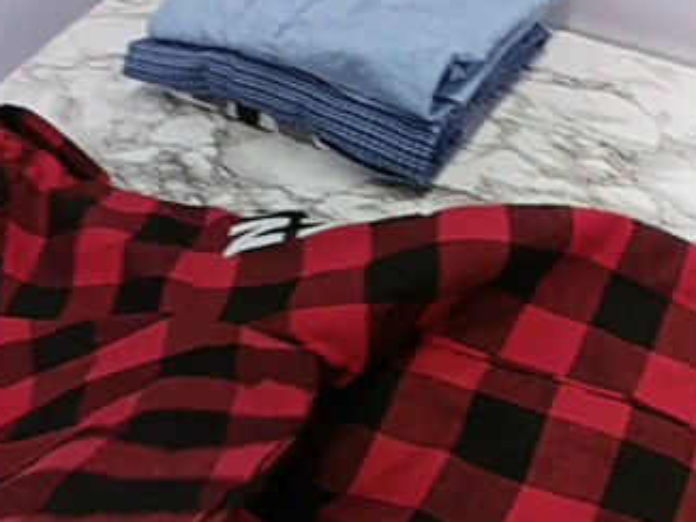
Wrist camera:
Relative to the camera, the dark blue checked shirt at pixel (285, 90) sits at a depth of 20 inches.
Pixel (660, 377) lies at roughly 15 inches from the camera.
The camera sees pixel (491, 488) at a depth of 14 inches.
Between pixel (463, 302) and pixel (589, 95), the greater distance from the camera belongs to pixel (589, 95).
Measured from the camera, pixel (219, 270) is 17 inches away.
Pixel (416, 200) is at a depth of 20 inches.
